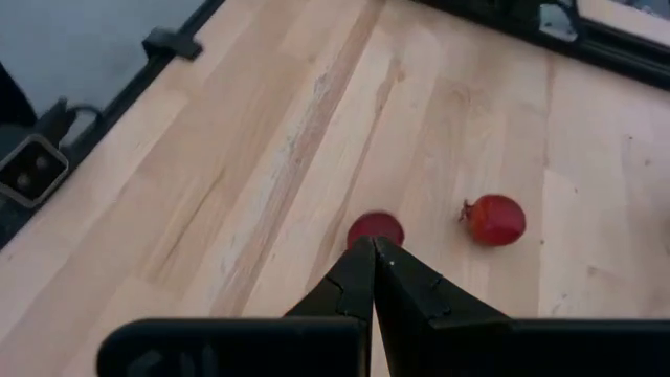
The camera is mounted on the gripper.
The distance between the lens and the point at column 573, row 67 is 457mm.
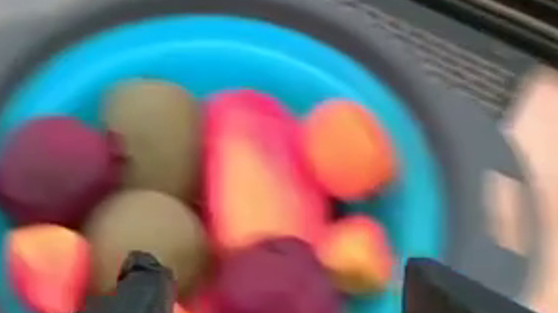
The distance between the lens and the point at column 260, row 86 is 304mm.
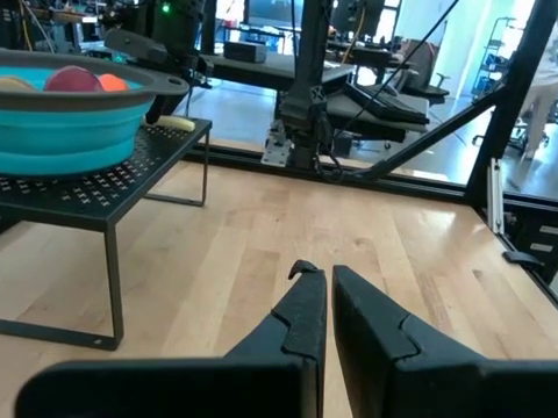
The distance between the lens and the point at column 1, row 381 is 296mm.
